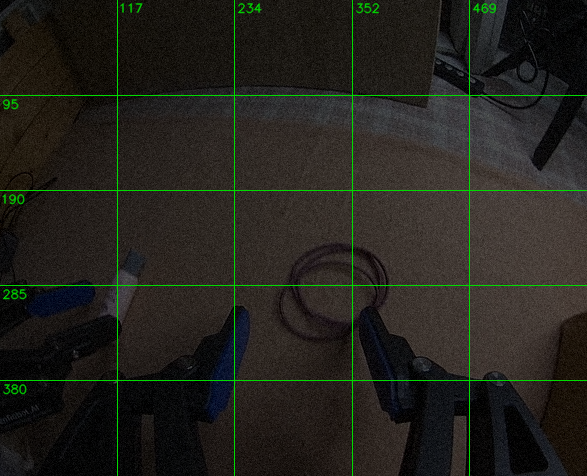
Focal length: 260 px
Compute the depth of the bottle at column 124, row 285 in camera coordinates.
0.163 m

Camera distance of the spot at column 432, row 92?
0.200 m

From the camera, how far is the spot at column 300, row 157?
0.192 m

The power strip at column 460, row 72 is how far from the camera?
0.194 m

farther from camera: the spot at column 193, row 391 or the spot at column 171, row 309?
the spot at column 171, row 309

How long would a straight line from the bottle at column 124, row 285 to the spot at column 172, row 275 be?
0.040 m

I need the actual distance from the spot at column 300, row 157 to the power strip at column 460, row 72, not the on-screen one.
0.202 m

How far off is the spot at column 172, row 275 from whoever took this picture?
0.174 m

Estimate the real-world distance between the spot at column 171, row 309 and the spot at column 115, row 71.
0.399 m

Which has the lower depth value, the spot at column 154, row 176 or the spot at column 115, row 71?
the spot at column 154, row 176

